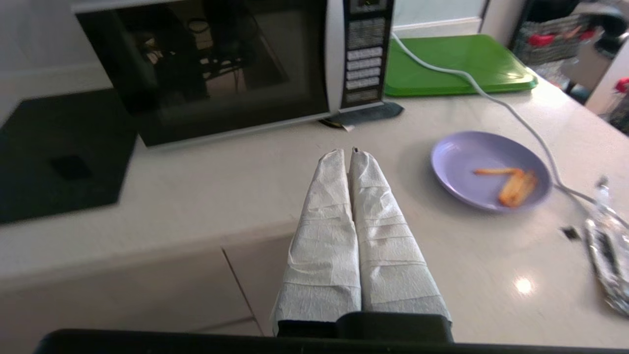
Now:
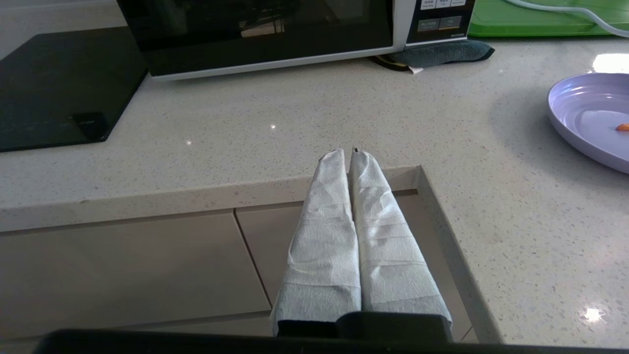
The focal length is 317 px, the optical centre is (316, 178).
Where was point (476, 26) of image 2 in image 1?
[391, 88]
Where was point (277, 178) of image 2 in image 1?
[255, 225]
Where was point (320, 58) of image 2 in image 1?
[277, 125]
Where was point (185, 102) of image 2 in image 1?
[175, 164]
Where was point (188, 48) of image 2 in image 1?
[177, 127]
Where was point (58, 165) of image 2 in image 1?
[83, 226]
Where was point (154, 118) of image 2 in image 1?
[153, 181]
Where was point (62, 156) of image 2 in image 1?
[84, 218]
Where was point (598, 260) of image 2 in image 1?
[450, 263]
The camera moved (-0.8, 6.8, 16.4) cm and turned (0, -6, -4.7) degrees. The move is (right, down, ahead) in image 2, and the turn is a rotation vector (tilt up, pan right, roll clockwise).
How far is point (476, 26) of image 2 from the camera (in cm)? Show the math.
Same point in image 1: (391, 88)
Lens distortion: small
Without the rotation = (391, 88) rotated by (0, 6, 4.7) degrees = (435, 93)
Parallax in y = 93 - 26 = 67 px
Pixels from centre = 93 - 178 = -85 px
Depth = (focal length × move down - pixels from centre × move ahead) / parallax = (317 × 6.8 - (-85) × 16.4) / 67 = (2155.6 - (-1394)) / 67 = 3549.6 / 67 = 53.0 cm
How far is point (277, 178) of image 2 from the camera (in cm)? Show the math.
Same point in image 1: (255, 225)
Lens distortion: small
Without the rotation = (255, 225) rotated by (0, 6, 4.7) degrees = (285, 221)
Parallax in y = 221 - 178 = 43 px
Pixels from centre = 221 - 178 = 43 px
Depth = (focal length × move down - pixels from centre × move ahead) / parallax = (317 × 6.8 - 43 × 16.4) / 43 = (2155.6 - 705.2) / 43 = 1450.4 / 43 = 33.7 cm
